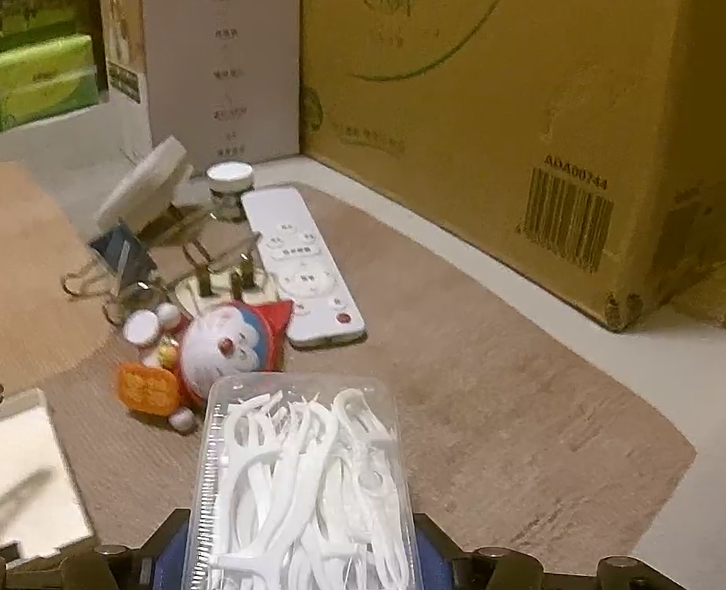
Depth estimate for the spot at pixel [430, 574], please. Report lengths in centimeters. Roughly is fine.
approximately 11 centimeters
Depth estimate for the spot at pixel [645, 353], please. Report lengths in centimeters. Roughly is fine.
approximately 30 centimeters
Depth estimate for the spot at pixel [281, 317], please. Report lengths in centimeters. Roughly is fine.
approximately 23 centimeters
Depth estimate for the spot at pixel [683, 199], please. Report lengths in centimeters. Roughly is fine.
approximately 29 centimeters
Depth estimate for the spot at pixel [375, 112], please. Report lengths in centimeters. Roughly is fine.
approximately 41 centimeters
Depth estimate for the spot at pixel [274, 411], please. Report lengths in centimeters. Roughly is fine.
approximately 15 centimeters
